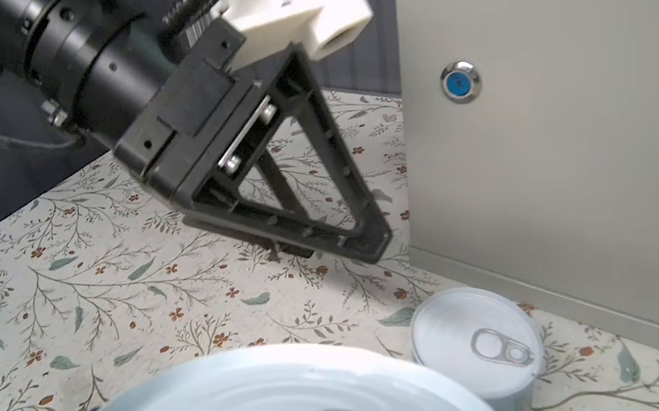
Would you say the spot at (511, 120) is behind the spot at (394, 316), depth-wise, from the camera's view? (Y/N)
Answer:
N.
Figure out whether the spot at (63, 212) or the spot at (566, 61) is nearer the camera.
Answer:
The spot at (566, 61).
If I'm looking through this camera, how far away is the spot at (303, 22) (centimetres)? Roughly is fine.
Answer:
21 cm.
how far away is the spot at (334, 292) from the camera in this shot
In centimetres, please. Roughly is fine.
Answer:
41 cm.
